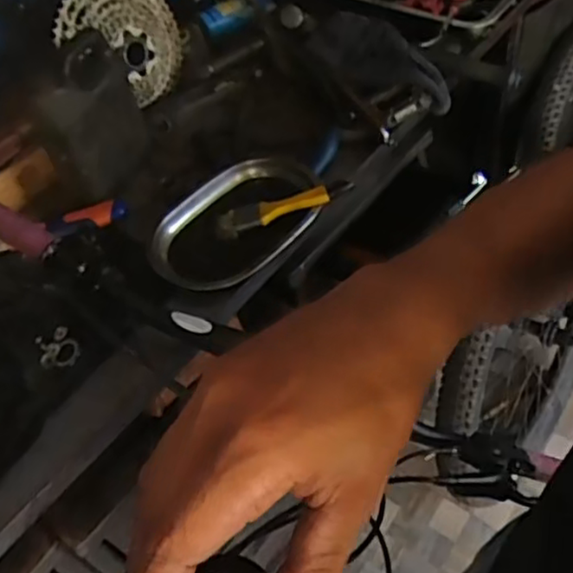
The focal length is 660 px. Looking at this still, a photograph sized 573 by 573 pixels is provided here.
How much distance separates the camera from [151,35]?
2.934ft

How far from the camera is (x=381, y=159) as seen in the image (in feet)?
2.815

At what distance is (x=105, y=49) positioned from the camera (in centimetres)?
79.8

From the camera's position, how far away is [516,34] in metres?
1.104

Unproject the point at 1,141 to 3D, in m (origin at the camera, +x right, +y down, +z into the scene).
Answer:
(-0.312, -0.161, 0.756)

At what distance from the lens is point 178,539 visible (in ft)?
0.744

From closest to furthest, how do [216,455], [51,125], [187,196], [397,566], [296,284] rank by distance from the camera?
1. [216,455]
2. [51,125]
3. [187,196]
4. [296,284]
5. [397,566]

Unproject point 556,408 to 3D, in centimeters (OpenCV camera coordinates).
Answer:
(59.5, 26.9, 142.3)

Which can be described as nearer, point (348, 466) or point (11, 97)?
point (348, 466)

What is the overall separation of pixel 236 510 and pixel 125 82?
2.310ft

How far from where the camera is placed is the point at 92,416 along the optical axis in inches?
26.39

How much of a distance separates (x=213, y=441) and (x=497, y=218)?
7.91 inches

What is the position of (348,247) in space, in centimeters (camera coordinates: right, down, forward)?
(9.8, -6.0, 102.1)

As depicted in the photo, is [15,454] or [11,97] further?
[11,97]

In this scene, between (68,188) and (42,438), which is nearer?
(42,438)

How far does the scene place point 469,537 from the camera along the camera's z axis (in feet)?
4.457

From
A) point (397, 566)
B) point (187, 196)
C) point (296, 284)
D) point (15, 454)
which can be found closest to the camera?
point (15, 454)

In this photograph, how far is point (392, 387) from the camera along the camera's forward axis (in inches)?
9.89

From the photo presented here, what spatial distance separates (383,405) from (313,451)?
3.3 cm

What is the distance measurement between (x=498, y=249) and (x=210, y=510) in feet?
0.630

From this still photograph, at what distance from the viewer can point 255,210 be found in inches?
30.98

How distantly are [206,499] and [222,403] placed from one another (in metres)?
0.032

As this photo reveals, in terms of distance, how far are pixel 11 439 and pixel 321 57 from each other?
595mm
